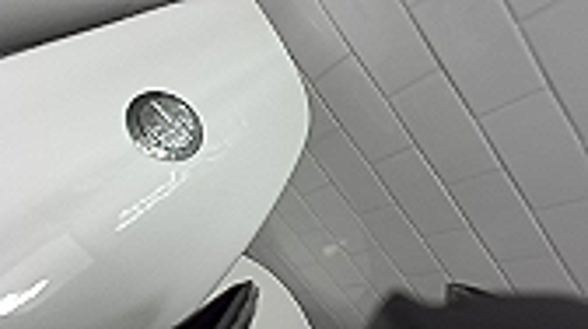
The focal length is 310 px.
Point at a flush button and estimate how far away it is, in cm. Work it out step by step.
Pixel: (162, 124)
Endpoints: (127, 126), (201, 126)
Size in pixels = 201 - 127 = 74 px
Physical size ~ 5.4 cm
Depth = focal length * physical size / size in pixels = 310 * 5.4 / 74 = 22.6 cm
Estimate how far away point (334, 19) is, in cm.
38.9
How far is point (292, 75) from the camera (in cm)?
36.8
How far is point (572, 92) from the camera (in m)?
0.322
